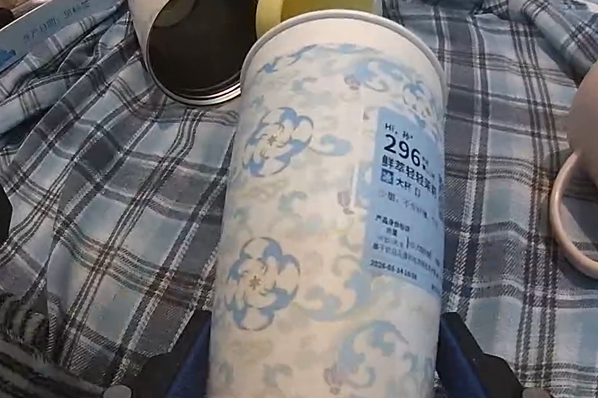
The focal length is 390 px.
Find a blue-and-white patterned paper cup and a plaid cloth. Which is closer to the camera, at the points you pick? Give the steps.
Blue-and-white patterned paper cup: pixel (332, 234), depth ≈ 9.4 cm
Plaid cloth: pixel (112, 173), depth ≈ 21.3 cm
Depths: 9.4 < 21.3
Answer: blue-and-white patterned paper cup
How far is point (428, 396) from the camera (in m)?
0.09
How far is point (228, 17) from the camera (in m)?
0.22
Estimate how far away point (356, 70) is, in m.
0.11
